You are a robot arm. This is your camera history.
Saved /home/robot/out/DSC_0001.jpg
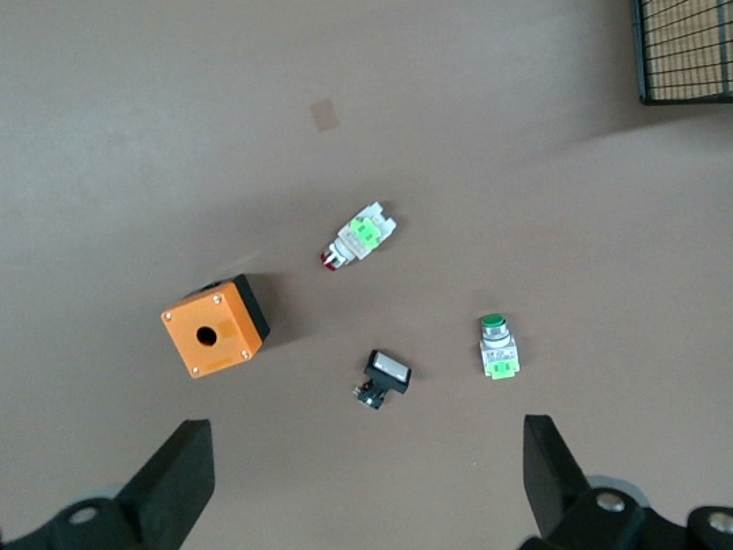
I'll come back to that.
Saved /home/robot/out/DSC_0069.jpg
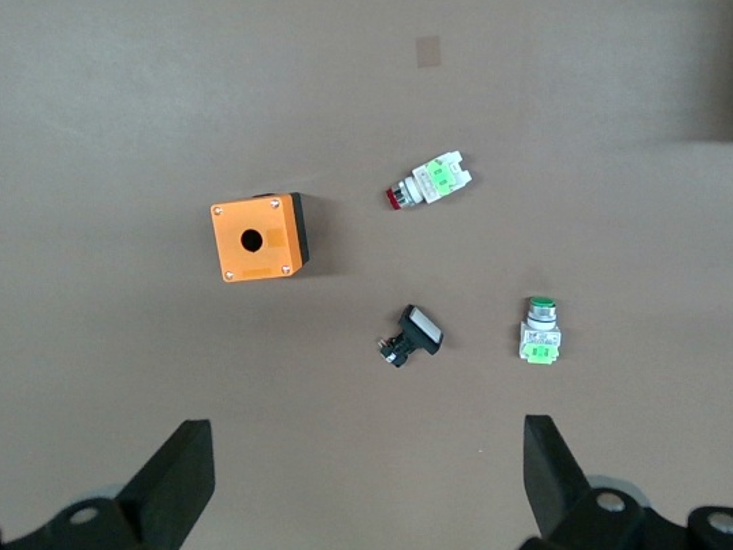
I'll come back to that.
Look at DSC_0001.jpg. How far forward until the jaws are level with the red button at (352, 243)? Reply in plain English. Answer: Projected onto the approach axis, the distance from the fingertips to the red button at (352, 243) comes to 37.8 centimeters.
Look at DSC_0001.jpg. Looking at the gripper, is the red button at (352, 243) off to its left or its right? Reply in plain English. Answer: The side of the gripper that the red button at (352, 243) is on is the left.
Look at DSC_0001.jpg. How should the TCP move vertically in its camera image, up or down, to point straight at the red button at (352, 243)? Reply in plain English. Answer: To point right at the red button at (352, 243), the image-frame shift for the gripper is up.
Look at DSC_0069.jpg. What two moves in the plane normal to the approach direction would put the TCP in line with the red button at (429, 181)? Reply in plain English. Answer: The lateral and vertical move bringing the gripper in line with the red button at (429, 181) is 3.3 centimeters right and 7.7 centimeters up.
